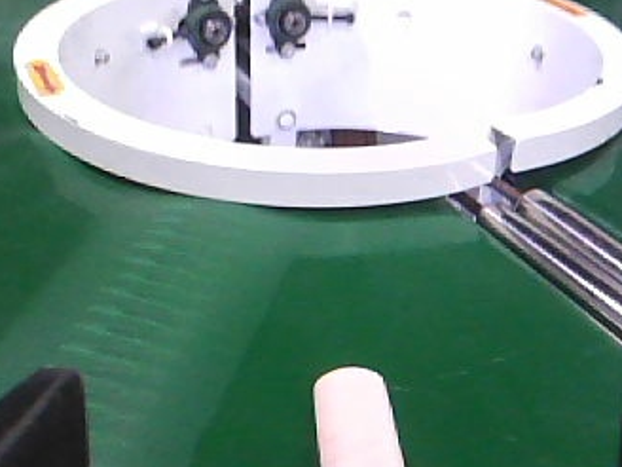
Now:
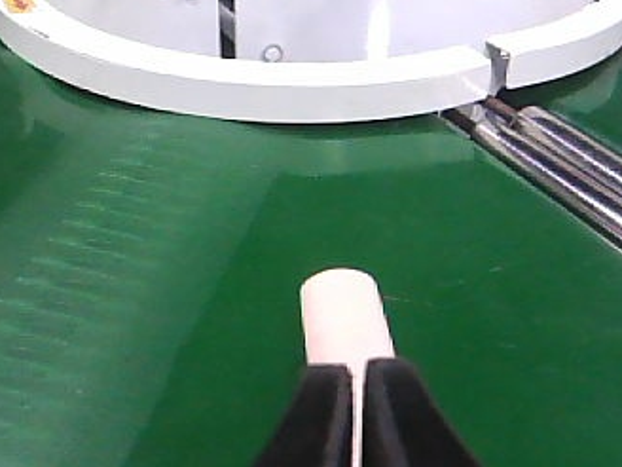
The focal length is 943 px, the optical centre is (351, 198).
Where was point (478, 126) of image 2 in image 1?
[484, 209]
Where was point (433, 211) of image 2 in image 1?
[440, 298]
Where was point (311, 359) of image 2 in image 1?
[324, 458]
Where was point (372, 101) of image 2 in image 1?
[383, 186]
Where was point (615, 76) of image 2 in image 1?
[616, 158]
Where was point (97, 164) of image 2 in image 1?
[121, 247]
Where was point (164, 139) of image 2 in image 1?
[184, 222]
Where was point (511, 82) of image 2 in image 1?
[515, 166]
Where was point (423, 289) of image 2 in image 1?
[430, 378]
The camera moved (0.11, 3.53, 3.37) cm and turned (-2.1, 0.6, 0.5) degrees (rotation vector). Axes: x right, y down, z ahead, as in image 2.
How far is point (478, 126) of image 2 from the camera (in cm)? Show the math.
Same point in image 1: (484, 209)
Lens distortion: small
With the camera's turn undone = (484, 209) rotated by (2.1, -0.6, -0.5) degrees = (474, 173)
Parallax in y = 173 - 126 = 47 px
Pixels from centre = 173 - 198 = -25 px
Depth = (focal length * move down - pixels from centre * move ahead) / parallax = (943 * 3.53 - (-25) * 3.37) / 47 = (3328.79 - (-84.25)) / 47 = 3413.04 / 47 = 72.6 cm
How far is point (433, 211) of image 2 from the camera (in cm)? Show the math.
Same point in image 1: (440, 298)
Lens distortion: small
With the camera's turn undone = (440, 298) rotated by (2.1, -0.6, -0.5) degrees = (430, 262)
Parallax in y = 262 - 211 = 51 px
Pixels from centre = 262 - 198 = 64 px
Depth = (focal length * move down - pixels from centre * move ahead) / parallax = (943 * 3.53 - 64 * 3.37) / 51 = (3328.79 - 215.68) / 51 = 3113.11 / 51 = 61.0 cm
